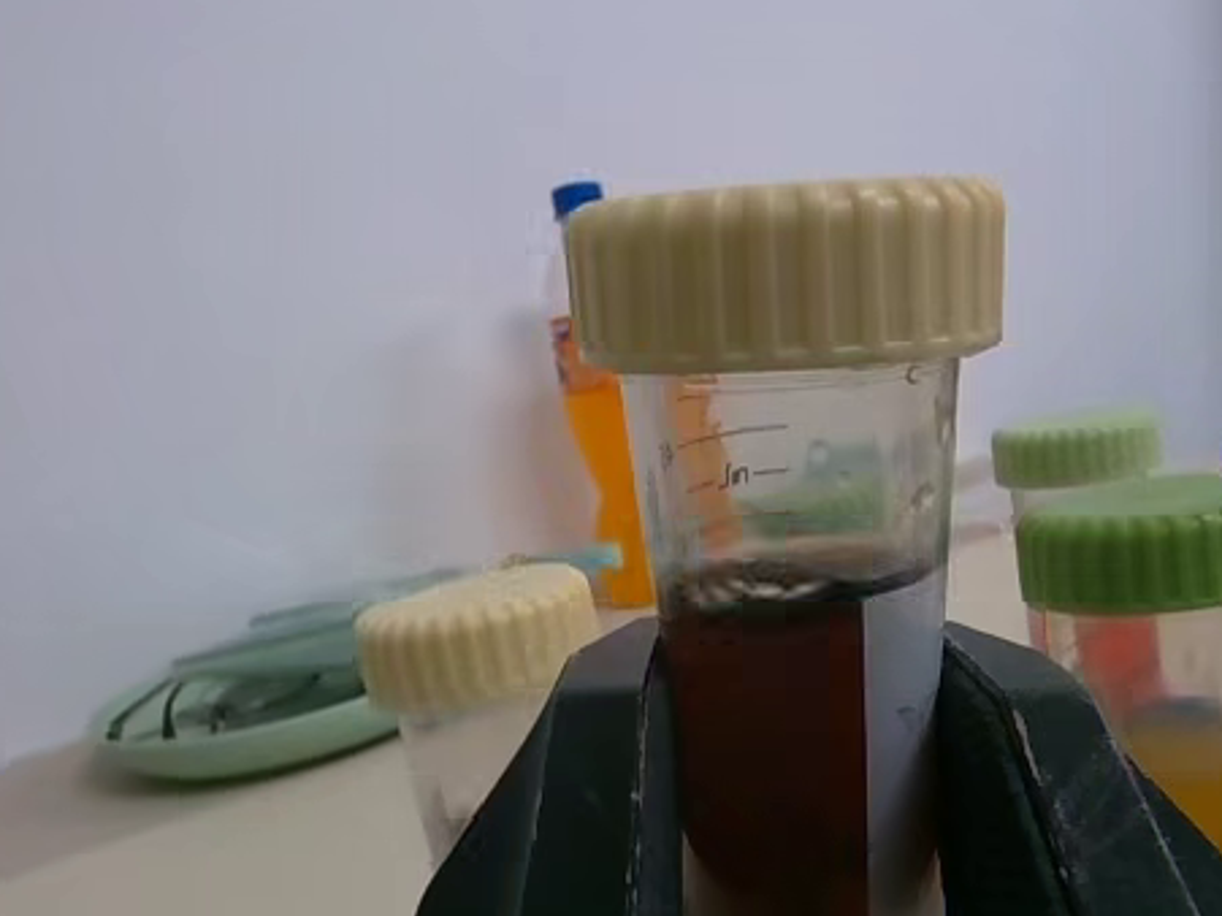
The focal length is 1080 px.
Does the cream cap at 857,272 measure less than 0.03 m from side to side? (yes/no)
Yes
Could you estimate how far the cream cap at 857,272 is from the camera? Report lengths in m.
I'd estimate 0.072 m.
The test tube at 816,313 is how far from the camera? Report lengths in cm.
Approximately 7.2 cm.
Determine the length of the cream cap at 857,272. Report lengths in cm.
Around 3.1 cm, longest side.
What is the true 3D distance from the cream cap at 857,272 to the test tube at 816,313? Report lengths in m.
Around 0.004 m, point to point.
